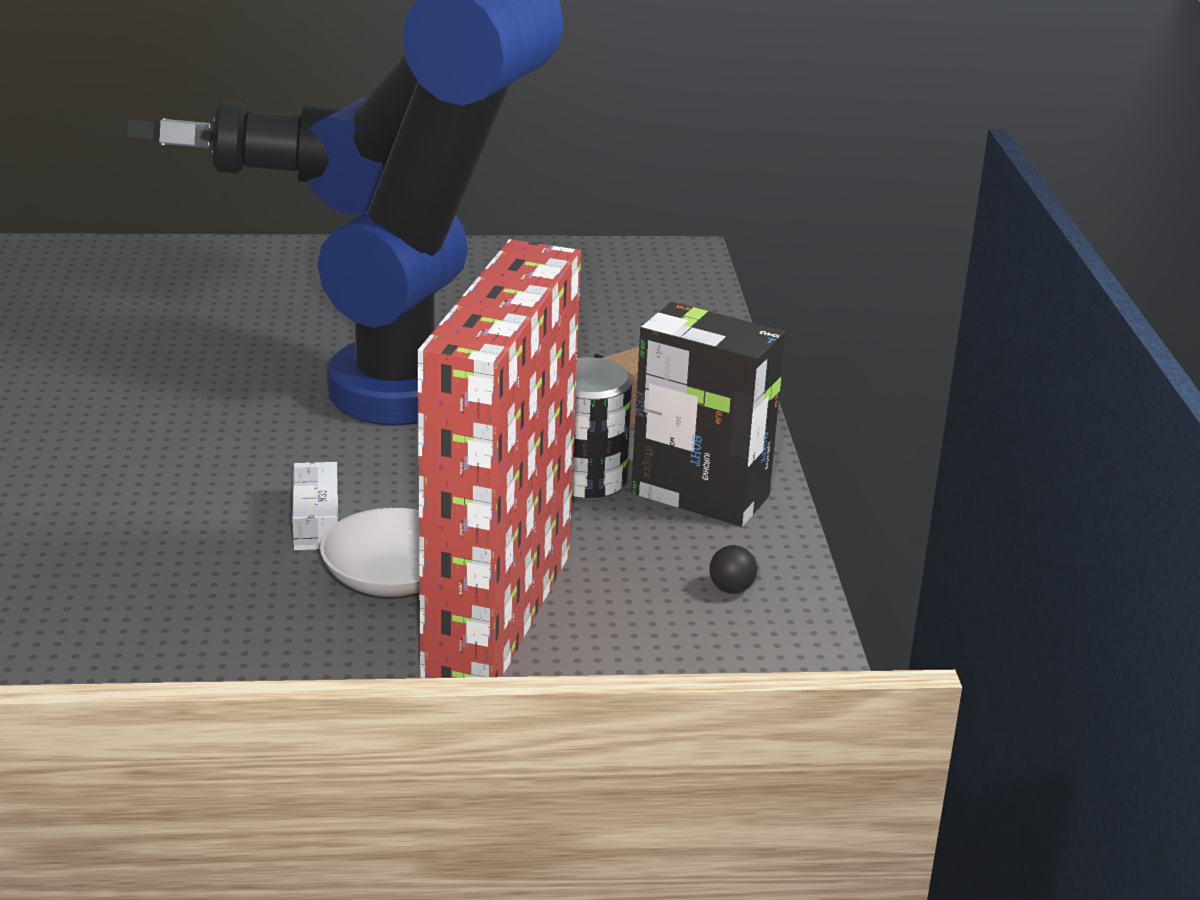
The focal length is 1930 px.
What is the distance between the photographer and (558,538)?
159.4 centimetres

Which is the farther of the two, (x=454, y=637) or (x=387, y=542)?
(x=387, y=542)

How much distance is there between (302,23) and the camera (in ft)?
18.833

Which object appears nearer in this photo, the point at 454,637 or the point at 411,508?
the point at 454,637

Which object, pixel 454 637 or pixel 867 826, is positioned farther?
pixel 454 637

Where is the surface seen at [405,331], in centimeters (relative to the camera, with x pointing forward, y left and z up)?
(180.8, 18.2, 11.1)

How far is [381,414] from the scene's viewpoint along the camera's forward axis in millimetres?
1818

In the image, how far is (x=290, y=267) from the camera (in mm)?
2126

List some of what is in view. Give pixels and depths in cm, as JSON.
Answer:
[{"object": "bowl", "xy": [375, 551], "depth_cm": 162.8}, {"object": "box", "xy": [706, 412], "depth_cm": 165.9}]

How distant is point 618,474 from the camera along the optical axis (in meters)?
1.720

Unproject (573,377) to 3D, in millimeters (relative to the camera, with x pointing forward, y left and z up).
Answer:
(1549, 21, 58)

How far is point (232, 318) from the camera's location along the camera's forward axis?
6.599 ft

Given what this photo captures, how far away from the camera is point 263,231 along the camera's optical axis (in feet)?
14.461

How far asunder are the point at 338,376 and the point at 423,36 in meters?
0.363

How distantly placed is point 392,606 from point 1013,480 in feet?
2.786

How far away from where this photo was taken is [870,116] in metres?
5.237

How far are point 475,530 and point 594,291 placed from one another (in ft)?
2.434

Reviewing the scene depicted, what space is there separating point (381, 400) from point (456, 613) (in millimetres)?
414
